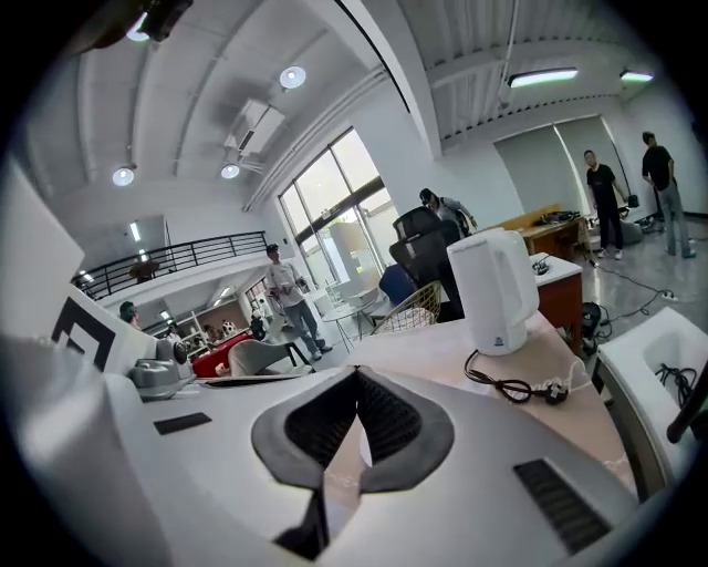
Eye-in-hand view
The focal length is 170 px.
| point 470,357 distance to camera | 0.3 meters |
| point 252,369 to point 399,172 straight line | 4.0 meters |
| est. distance point 386,173 to point 358,220 | 1.4 meters |
| point-to-point distance point 470,357–point 357,212 | 4.3 meters |
| point 386,173 distance to camera | 3.2 meters |
